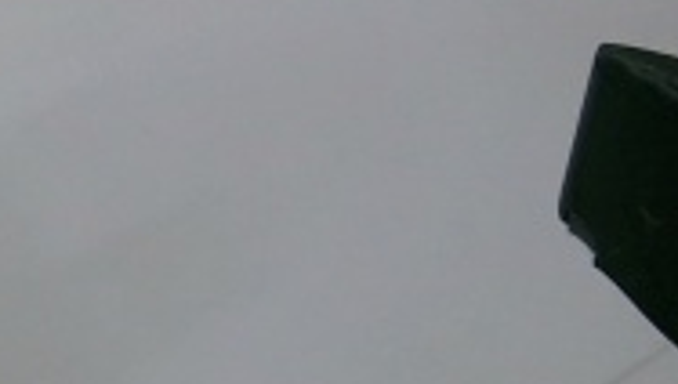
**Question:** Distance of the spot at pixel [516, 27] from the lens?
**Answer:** 41.1 cm

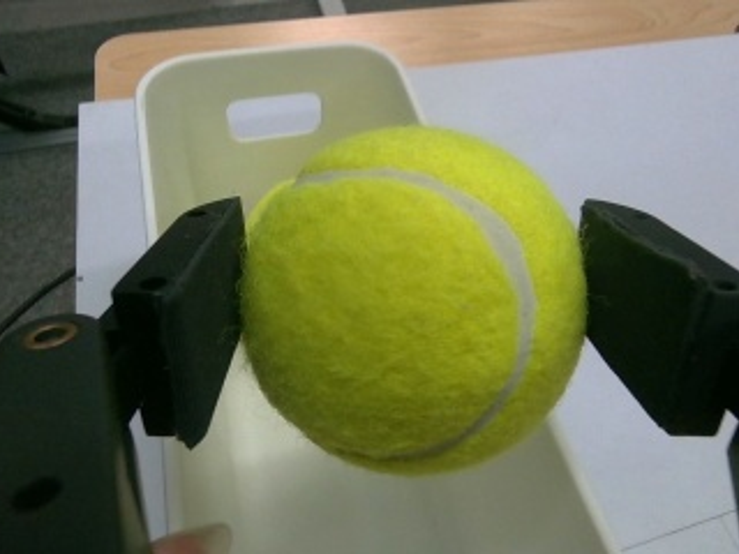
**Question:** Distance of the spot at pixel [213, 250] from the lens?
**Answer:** 9.1 cm

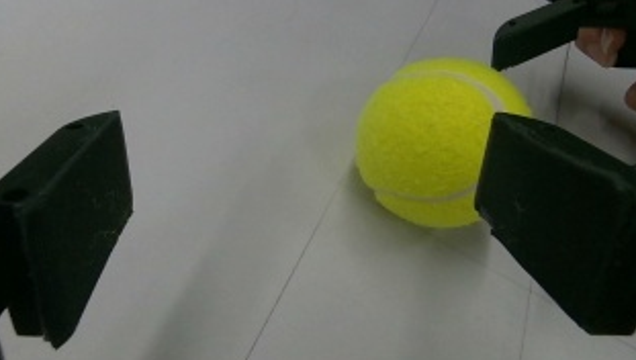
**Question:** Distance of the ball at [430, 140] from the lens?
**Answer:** 15.4 cm

